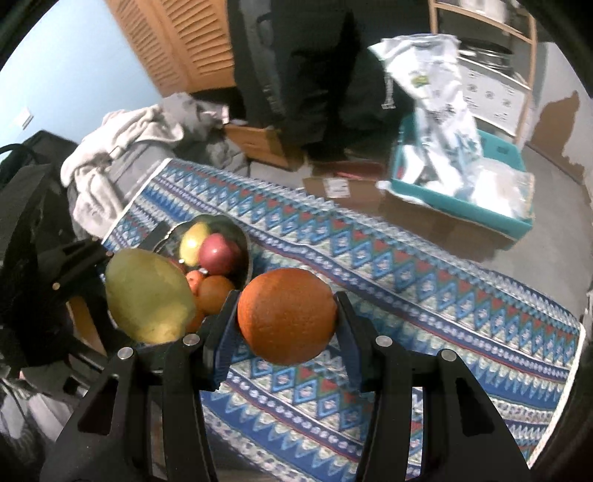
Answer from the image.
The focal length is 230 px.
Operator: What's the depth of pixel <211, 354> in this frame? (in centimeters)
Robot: 6.9 cm.
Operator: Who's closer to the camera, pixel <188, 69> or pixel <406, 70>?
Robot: Pixel <406, 70>.
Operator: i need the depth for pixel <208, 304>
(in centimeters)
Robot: 30.5 cm.
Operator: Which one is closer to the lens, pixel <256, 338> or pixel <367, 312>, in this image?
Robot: Pixel <256, 338>.
